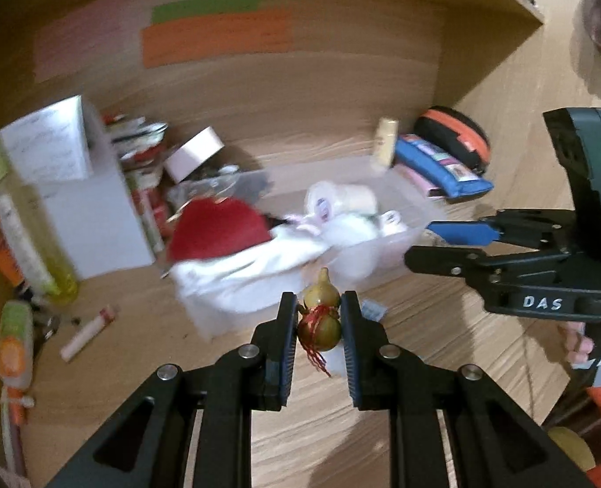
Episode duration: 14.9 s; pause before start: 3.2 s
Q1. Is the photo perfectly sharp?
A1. No, the image looks somewhat soft and grainy, especially in the background.

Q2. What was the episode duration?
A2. The episode duration was 14.9 s.

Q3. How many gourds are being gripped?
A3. One

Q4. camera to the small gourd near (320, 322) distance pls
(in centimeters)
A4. 10.6

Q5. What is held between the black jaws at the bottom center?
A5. It is a small gourd with a red cord tied around it.

